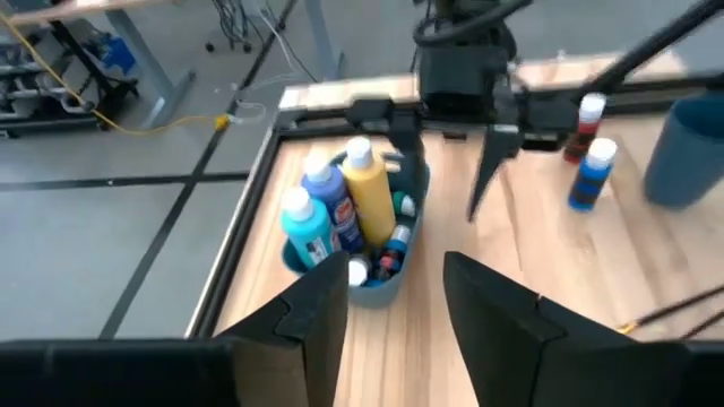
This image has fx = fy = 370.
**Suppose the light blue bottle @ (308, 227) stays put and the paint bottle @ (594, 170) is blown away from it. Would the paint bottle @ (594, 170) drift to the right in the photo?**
Yes

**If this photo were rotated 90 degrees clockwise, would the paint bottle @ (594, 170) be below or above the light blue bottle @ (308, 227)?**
Below

